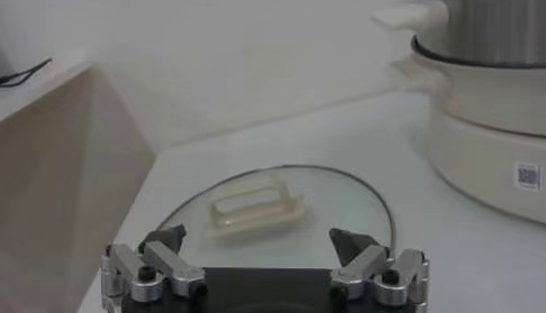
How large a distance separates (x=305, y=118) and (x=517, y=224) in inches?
14.82

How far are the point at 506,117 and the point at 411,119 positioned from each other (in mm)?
257

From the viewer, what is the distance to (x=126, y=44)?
63.1 cm

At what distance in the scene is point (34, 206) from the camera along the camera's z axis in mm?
782

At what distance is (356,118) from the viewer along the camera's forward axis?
1.996ft

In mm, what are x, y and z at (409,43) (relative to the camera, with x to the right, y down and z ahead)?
(229, -192, 636)

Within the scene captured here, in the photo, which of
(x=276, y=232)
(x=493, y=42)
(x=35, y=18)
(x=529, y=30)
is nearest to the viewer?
(x=529, y=30)

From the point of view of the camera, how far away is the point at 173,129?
27.70 inches

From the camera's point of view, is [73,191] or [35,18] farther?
[73,191]

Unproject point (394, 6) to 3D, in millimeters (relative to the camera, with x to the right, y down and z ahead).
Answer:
(114, -141, 351)

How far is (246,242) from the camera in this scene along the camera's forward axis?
40.6 cm

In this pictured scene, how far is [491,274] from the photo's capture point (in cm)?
30.9

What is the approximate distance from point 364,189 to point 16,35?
65.2 centimetres

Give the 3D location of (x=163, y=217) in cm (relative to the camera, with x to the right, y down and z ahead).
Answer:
(-15.1, 8.3, 50.0)

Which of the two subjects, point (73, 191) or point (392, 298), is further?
point (73, 191)

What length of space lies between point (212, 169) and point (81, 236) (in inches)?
17.52

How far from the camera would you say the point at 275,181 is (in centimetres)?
38.9

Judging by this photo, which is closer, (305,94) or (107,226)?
(305,94)

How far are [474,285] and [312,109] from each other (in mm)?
432

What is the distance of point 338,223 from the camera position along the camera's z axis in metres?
0.399

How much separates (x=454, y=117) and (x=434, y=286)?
15.4cm

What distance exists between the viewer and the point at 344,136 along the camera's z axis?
0.571 metres

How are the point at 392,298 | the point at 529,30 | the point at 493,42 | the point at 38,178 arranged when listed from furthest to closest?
the point at 38,178 → the point at 493,42 → the point at 529,30 → the point at 392,298
